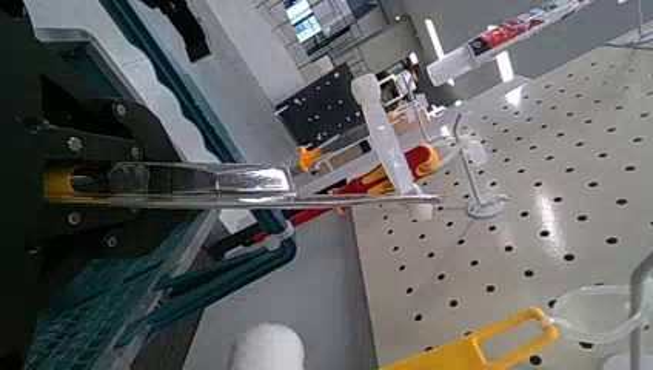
### Quick one: pixel (578, 37) or pixel (76, 158), which is farther out from the camera?
pixel (578, 37)

### What's the distance from my viewpoint to the point at pixel (200, 182) (cm)? Number only.
10.4

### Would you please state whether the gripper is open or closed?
The gripper appears to be closed or nearly closed.

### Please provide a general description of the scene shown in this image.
The image shows an indoor space viewed at a tilt, with a light-coloured pegboard bearing dark holes on the right. Several items are near the board, including a red and yellow handled tool, a yellow item with a slot in it, and a white tube with a red printed label. A dark mechanism with clear finger-like parts extends from the left, and a teal basket is visible below it.

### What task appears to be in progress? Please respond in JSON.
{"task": "handling items at a pegboard, possibly hanging them up or taking them down"}

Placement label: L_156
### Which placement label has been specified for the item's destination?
The specified placement label is L_156.

